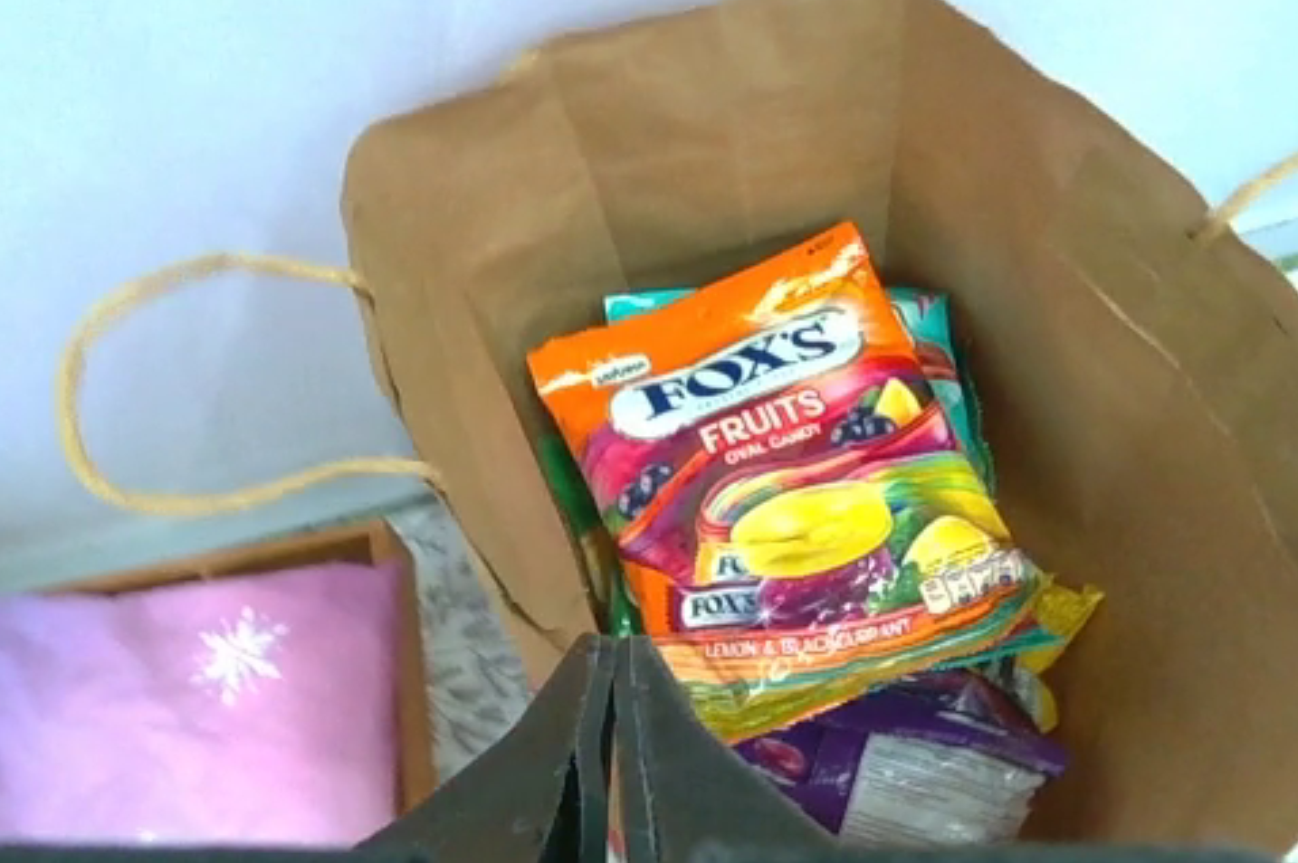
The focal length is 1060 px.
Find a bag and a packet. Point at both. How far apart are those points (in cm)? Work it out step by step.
Bag: pixel (1201, 462), depth ≈ 30.0 cm
Packet: pixel (807, 530), depth ≈ 35.3 cm
Offset in the image plane ≈ 10.7 cm
Depth offset = 35.3 - 30.0 = 5.3 cm
Straight-line distance = √(offset in the image plane² + depth offset²) = √(10.7² + 5.3²) = 11.9 cm
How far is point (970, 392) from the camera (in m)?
0.416
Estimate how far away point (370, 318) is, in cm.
29.1
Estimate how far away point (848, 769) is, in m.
0.353
